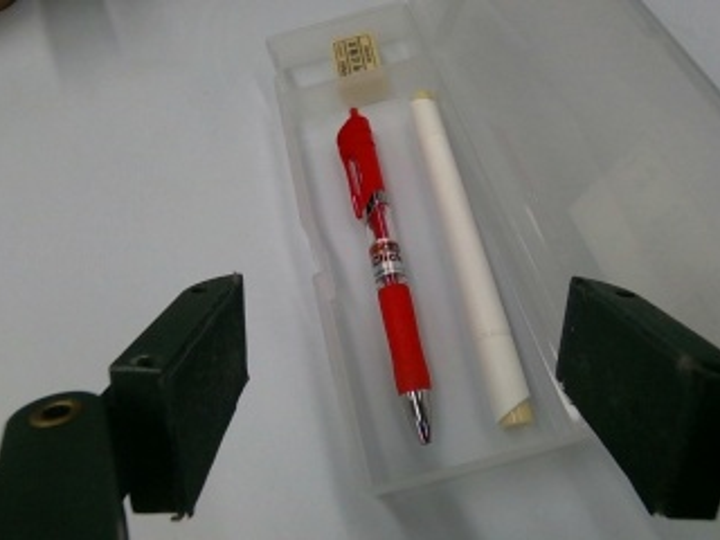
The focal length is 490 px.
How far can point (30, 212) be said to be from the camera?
9.13 inches

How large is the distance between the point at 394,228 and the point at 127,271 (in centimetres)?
11.6

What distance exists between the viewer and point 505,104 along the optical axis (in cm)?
22.3

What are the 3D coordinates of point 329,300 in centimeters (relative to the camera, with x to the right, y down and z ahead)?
(-1.2, 1.2, 18.7)

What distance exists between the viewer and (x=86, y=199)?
231mm

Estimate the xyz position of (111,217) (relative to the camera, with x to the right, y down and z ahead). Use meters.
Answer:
(-0.115, -0.024, 0.223)

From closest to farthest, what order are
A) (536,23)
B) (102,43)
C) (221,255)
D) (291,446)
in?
(291,446) → (221,255) → (536,23) → (102,43)

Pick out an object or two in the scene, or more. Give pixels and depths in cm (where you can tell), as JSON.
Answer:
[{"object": "clear plastic pencil case", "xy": [442, 257]}, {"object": "red pen", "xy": [390, 271], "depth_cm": 17.7}, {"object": "small pale eraser", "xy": [358, 55], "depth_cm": 23.1}]

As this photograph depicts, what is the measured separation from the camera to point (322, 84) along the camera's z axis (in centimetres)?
22.3

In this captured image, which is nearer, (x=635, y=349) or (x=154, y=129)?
(x=635, y=349)

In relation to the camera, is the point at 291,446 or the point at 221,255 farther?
the point at 221,255

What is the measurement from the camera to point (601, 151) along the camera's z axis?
13.8cm

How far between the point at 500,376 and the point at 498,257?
51 mm

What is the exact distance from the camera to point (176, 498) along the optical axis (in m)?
0.07

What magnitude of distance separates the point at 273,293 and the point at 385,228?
0.05 m

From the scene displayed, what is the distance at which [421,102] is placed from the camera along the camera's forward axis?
0.21 meters

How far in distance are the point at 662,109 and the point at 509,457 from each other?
0.11 meters

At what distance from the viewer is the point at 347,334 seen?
181 millimetres
